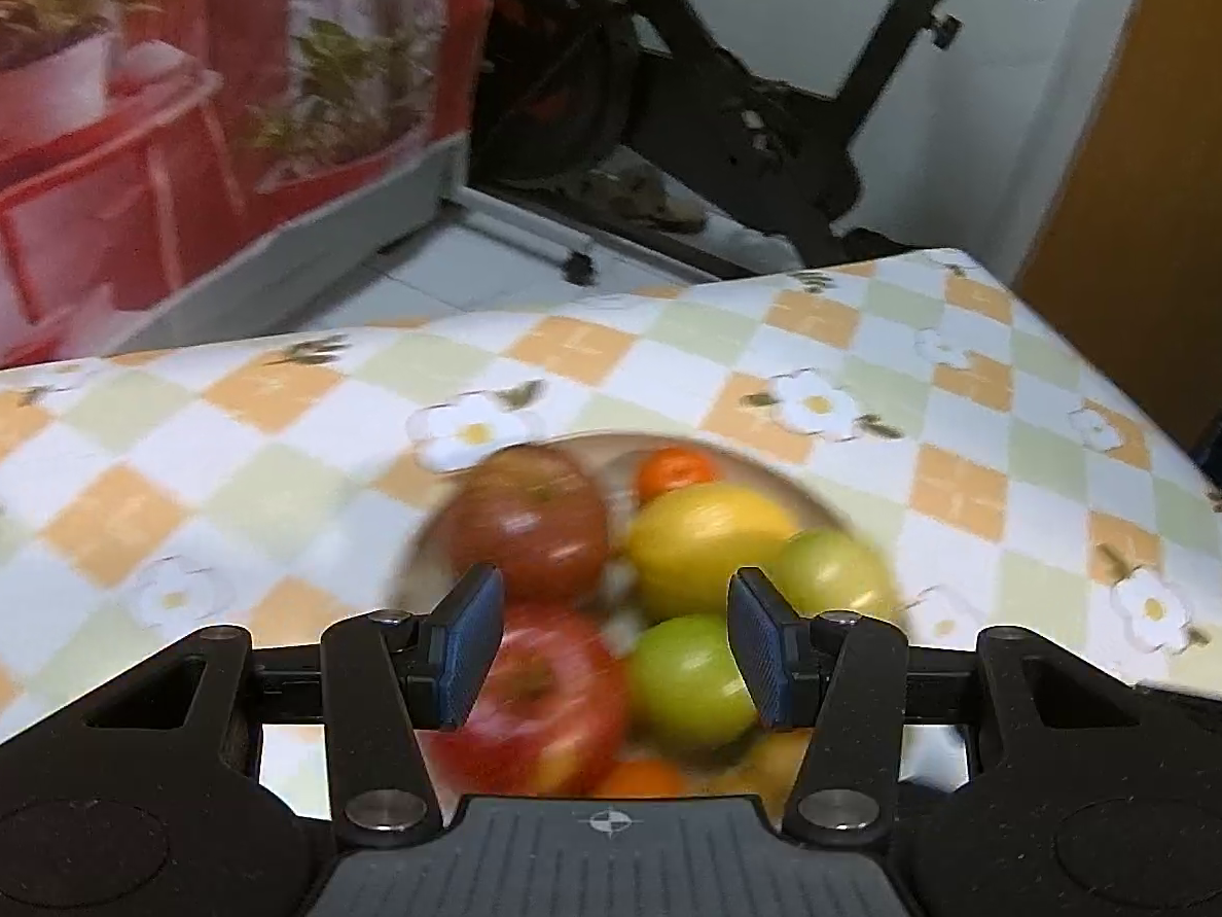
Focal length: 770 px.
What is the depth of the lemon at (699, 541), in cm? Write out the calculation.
Actual size ≈ 5.4 cm
Edge pixels: (642, 603), (749, 489)
Size in the image = √((749 − 642)² + (603 − 489)²) = 156 px
Depth = focal length × actual size / size in the image = 770 × 5.4 / 156 = 26.7 cm
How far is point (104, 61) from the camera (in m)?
0.575
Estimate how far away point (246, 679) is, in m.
0.084
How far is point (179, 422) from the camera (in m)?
0.324
